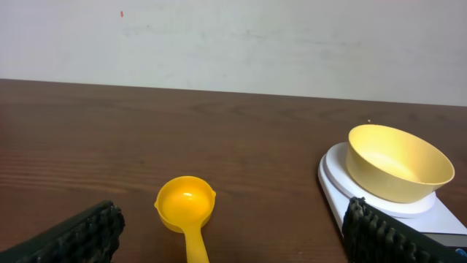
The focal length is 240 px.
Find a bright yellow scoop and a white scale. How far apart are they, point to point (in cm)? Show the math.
Bright yellow scoop: at (184, 204), depth ≈ 28.9 cm
White scale: at (425, 215), depth ≈ 28.4 cm
Difference across the image ≈ 29.4 cm
Depth difference = 28.9 - 28.4 = 0.5 cm
Distance = sqrt(difference across the image^2 + depth difference^2) = sqrt(29.4^2 + 0.5^2) = 29.4 cm
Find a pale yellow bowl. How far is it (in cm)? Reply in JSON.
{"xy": [398, 166], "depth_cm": 33.5}
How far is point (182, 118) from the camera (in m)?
0.483
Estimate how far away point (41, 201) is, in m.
0.286
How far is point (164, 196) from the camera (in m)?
0.277
